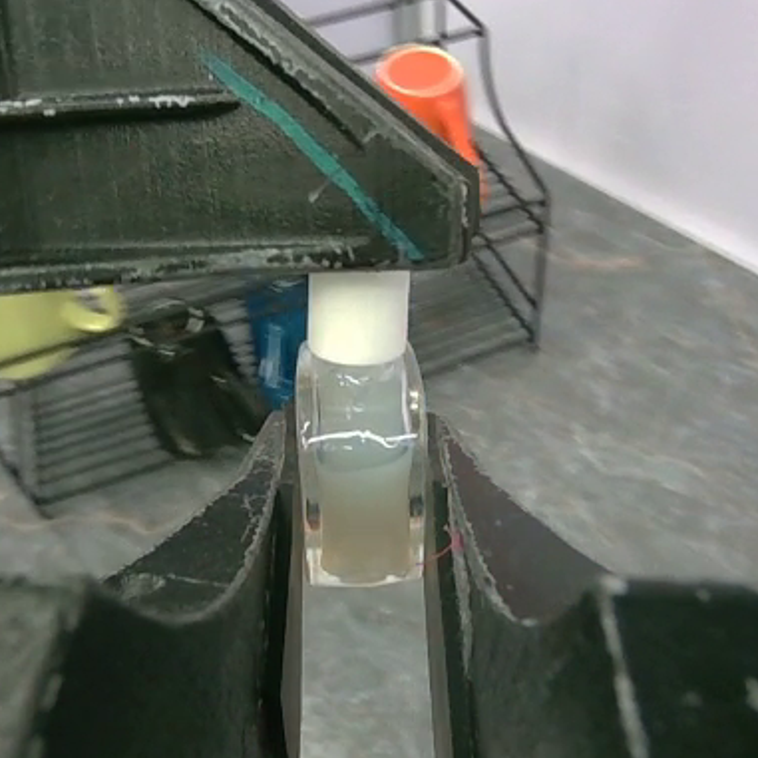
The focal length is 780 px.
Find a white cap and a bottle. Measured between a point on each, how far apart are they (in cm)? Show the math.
White cap: pixel (359, 309), depth ≈ 11.8 cm
Bottle: pixel (359, 392), depth ≈ 12.1 cm
Offset in the image plane ≈ 1.3 cm
Depth offset = 12.1 − 11.8 = 0.3 cm
Straight-line distance = √(offset in the image plane² + depth offset²) = √(1.3² + 0.3²) = 1.3 cm
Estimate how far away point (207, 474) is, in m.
0.617
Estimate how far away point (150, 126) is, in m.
0.107
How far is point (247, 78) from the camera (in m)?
0.103
